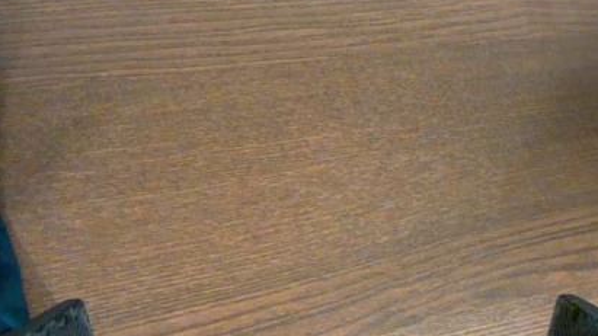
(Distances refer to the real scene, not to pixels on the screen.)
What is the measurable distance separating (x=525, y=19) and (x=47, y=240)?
33.9 centimetres

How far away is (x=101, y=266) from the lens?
255mm

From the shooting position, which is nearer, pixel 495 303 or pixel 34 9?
pixel 495 303

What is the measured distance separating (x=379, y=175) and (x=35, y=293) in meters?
0.195

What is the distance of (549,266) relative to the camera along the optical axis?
0.905ft

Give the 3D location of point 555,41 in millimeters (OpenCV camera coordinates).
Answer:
(185, -91, 327)

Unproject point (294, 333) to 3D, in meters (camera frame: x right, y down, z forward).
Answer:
(-0.002, 0.088, 0.252)

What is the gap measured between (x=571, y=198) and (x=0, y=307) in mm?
324

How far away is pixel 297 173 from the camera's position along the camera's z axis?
0.280 m

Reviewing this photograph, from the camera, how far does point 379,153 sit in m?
0.288

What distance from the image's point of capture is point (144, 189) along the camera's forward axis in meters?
0.269

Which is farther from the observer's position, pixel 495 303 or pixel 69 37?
pixel 69 37

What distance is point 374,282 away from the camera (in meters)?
0.264

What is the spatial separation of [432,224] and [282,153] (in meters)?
0.099

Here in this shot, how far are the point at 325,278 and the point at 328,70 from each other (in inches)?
5.12

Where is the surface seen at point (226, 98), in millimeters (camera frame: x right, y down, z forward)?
(-44, -43, 290)

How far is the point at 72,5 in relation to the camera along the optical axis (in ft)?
0.982

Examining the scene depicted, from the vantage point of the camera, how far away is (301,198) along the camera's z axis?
27.5 cm

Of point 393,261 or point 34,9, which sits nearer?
point 393,261

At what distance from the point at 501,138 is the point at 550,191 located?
0.045 m

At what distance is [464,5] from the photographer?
0.329m
